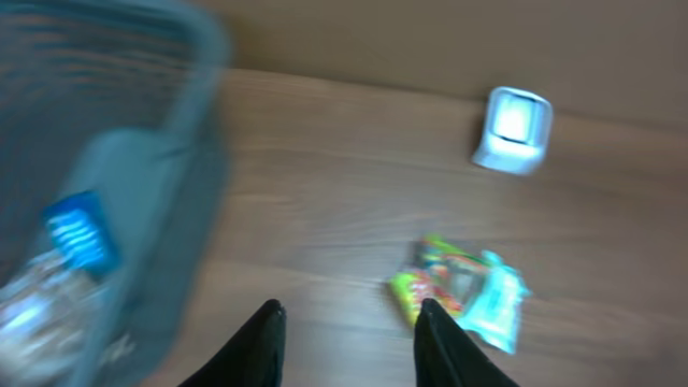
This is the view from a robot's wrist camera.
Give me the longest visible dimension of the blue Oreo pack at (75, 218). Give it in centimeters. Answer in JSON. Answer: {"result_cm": 12.7}
